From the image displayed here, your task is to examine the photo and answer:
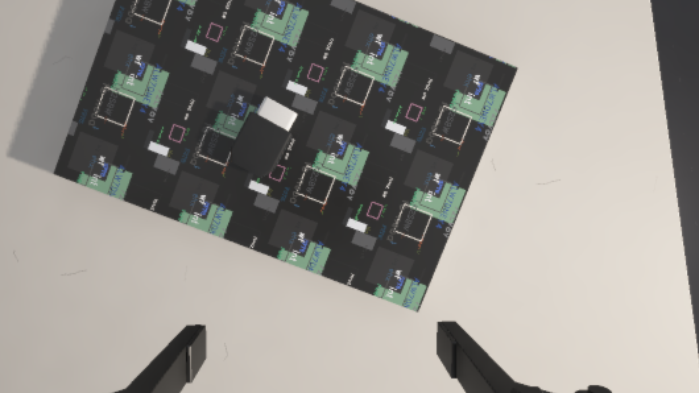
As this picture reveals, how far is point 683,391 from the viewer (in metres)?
0.286

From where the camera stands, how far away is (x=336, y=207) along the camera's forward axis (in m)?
0.247

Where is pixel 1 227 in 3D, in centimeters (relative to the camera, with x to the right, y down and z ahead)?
(-20.7, 1.9, 25.1)

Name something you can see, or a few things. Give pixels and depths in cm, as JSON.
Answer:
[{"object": "plug", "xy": [263, 137], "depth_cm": 23.1}, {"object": "book", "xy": [319, 61], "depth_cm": 23.9}]

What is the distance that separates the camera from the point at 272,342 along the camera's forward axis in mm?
267

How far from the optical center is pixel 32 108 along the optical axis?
247mm

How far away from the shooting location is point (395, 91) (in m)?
0.243

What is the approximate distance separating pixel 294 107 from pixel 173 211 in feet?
0.296

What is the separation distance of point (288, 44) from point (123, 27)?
91mm

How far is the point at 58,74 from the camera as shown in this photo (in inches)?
9.68

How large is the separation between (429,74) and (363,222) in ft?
0.299

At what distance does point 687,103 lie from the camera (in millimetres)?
1208

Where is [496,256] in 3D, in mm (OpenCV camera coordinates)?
(90, 37, 271)

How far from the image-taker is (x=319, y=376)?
0.890 ft
